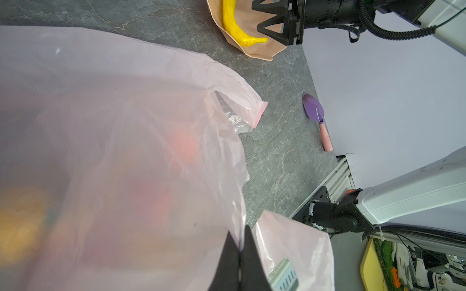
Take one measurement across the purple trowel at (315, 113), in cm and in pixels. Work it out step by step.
True span ≈ 20.3 cm
Opposite edges: (305, 92), (332, 146)
Apparent span = sqrt((332 - 305)^2 + (146 - 92)^2) = 60 px
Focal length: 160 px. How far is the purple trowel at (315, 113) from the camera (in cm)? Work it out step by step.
Distance from the camera = focal length * true span / apparent span = 160 * 20.3 / 60 = 54.1 cm
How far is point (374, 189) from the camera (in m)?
0.332
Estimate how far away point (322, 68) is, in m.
0.608
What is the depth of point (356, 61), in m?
0.539
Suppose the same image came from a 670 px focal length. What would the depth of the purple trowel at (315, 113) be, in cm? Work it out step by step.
Distance from the camera = focal length * true span / apparent span = 670 * 20.3 / 60 = 226.7 cm
